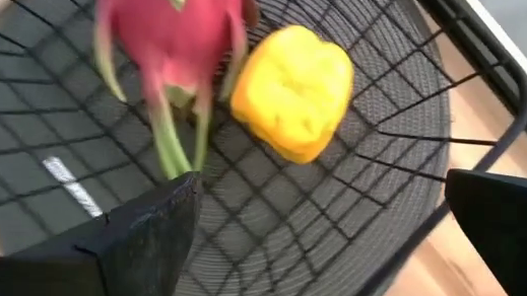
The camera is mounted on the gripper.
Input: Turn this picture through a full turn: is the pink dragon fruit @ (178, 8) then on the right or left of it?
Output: left
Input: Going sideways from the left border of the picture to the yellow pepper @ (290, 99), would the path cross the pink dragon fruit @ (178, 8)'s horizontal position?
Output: yes
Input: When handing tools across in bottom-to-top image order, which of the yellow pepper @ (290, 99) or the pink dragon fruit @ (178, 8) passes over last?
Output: the pink dragon fruit
